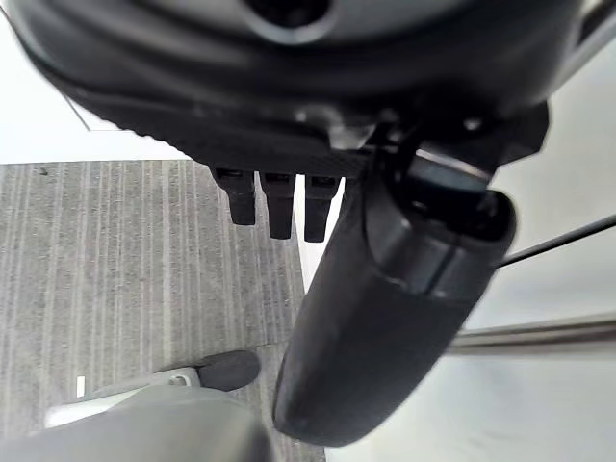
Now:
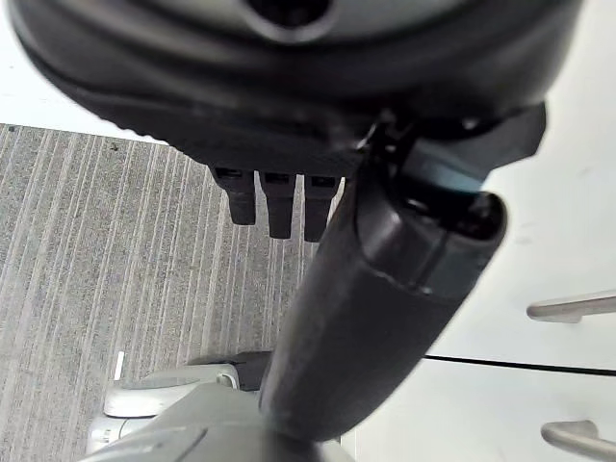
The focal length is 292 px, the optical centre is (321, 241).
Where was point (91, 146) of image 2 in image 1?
[20, 175]
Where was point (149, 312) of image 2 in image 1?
[104, 332]
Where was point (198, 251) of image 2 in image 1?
[146, 262]
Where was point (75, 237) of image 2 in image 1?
[16, 269]
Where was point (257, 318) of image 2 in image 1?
[218, 318]
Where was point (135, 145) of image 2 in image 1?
[65, 167]
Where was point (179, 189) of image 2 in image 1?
[117, 202]
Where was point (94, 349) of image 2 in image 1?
[52, 379]
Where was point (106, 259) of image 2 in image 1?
[51, 286]
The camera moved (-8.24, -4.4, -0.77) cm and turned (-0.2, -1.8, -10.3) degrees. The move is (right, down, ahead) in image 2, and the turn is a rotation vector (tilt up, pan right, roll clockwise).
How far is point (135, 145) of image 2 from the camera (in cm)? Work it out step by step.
Same point in image 1: (65, 167)
Lens distortion: small
With the camera's turn undone = (65, 167) rotated by (0.2, 1.8, 10.3) degrees = (97, 125)
Shift in x = 97 - 135 = -38 px
Pixels from centre = 97 - 321 = -224 px
Depth = (focal length × move right - pixels from centre × move ahead) / shift = (292 × (-8.24) - (-224) × (-0.77)) / (-38) = (-2406.08 - 172.48) / (-38) = -2578.56 / (-38) = 67.9 cm
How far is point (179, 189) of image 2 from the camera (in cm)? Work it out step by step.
Same point in image 1: (117, 202)
Lens distortion: small
With the camera's turn undone = (117, 202) rotated by (0.2, 1.8, 10.3) degrees = (140, 167)
Shift in x = 140 - 179 = -39 px
Pixels from centre = 140 - 321 = -181 px
Depth = (focal length × move right - pixels from centre × move ahead) / shift = (292 × (-8.24) - (-181) × (-0.77)) / (-39) = (-2406.08 - 139.37) / (-39) = -2545.45 / (-39) = 65.3 cm
